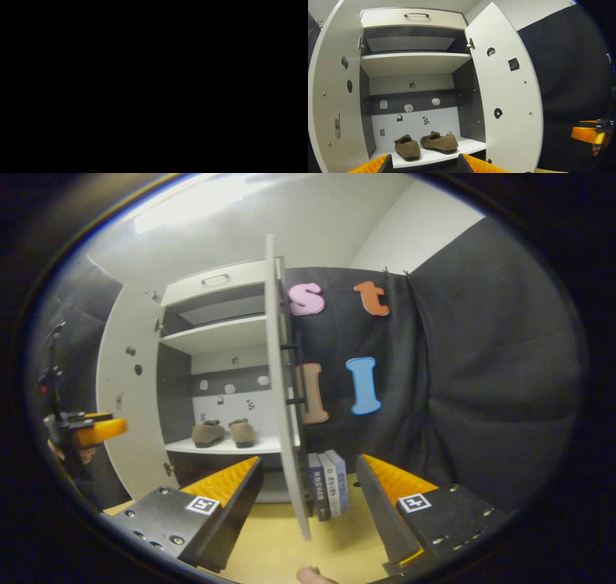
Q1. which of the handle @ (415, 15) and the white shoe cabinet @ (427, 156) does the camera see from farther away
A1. The handle, by depth.

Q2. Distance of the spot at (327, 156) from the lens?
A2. The depth is 8 centimeters.

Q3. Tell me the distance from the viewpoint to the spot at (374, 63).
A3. Around 43 centimeters.

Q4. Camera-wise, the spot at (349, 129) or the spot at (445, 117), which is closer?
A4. Closer: the spot at (349, 129)

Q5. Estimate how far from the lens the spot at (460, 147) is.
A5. 52 centimeters.

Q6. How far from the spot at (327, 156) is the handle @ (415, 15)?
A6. Around 64 centimeters, point to point.

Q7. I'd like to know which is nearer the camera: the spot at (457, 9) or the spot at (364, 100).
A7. The spot at (364, 100), it seems.

